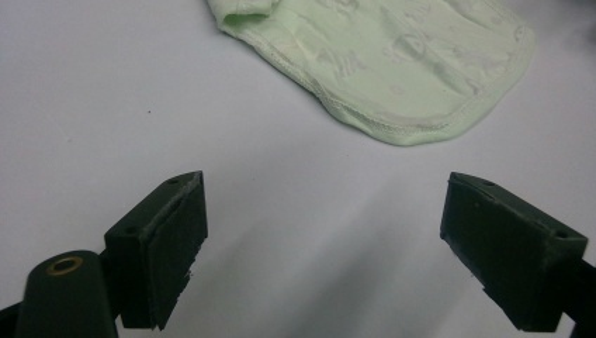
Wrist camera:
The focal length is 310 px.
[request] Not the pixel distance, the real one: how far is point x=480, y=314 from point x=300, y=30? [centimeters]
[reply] 17.9 cm
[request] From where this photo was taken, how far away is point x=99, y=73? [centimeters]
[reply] 15.8 cm
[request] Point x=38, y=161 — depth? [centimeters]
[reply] 12.8 cm
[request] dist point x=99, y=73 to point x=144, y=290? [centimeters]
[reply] 14.0 cm
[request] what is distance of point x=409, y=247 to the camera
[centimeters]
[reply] 12.9 cm
